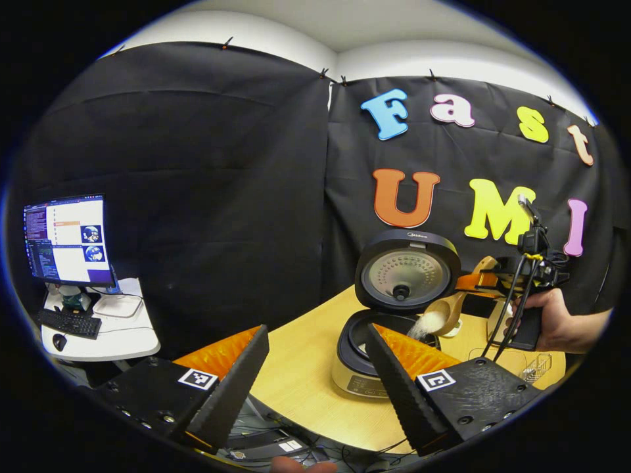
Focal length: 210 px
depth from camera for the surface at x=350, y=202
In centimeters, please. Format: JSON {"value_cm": 102.4}
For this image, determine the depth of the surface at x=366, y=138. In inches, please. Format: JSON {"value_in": 37.4}
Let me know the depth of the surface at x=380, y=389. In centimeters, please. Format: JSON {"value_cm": 27.1}
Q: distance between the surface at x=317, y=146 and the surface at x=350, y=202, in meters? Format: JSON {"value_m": 0.369}
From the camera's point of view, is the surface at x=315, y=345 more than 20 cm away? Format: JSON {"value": true}
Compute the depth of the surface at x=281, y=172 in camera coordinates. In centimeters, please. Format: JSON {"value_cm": 89.6}
